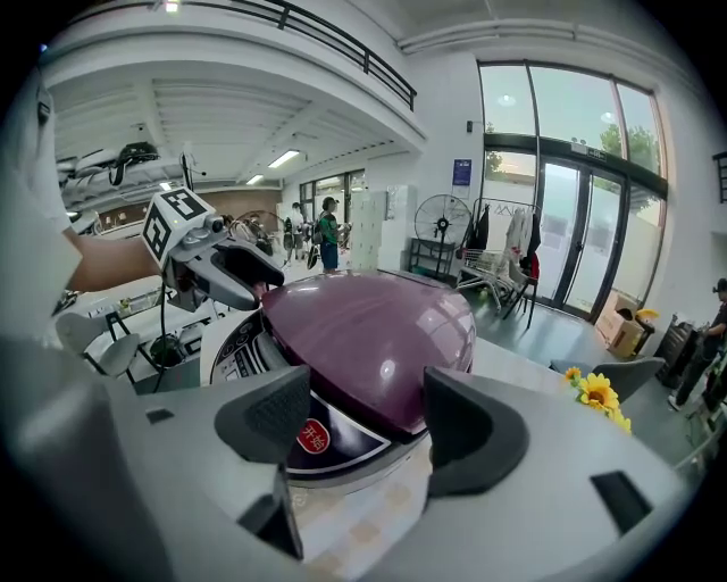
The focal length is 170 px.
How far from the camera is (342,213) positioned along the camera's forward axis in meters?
4.703

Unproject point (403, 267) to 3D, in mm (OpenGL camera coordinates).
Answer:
(752, 352, -3243)

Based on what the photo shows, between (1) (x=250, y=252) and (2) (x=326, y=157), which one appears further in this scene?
(2) (x=326, y=157)

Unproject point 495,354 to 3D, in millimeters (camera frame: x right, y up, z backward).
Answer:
(386, -201, -416)

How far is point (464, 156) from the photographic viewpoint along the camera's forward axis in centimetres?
223.9

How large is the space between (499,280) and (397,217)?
2030mm

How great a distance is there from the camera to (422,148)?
8.392ft

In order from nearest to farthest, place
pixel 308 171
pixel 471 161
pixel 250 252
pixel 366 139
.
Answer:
pixel 250 252
pixel 471 161
pixel 366 139
pixel 308 171

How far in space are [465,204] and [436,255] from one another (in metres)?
1.022

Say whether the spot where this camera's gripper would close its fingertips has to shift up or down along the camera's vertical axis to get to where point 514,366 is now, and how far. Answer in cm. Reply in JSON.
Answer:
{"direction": "down", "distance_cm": 16.9}

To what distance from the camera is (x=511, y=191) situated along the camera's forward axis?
2.111 m

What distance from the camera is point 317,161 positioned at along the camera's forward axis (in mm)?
4127

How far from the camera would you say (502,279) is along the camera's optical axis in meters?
2.188

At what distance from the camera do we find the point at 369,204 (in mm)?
3277

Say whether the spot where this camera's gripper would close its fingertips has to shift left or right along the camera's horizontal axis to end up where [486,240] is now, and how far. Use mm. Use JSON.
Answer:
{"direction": "right", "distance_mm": 1936}

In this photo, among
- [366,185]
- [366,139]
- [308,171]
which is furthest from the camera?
[308,171]

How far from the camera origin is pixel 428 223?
3.017 metres

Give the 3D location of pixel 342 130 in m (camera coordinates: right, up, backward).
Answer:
(-0.395, 2.777, -2.435)

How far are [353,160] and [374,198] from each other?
1.468m

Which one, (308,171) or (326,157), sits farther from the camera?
(308,171)

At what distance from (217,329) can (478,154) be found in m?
3.665

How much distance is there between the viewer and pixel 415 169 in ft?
9.347

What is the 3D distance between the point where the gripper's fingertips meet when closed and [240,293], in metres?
0.152

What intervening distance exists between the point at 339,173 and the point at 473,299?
14.878 ft

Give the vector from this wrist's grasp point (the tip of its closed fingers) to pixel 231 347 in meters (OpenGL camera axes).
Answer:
(-0.142, -0.015, -0.051)

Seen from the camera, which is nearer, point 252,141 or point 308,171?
point 252,141

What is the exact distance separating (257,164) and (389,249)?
159.30 inches
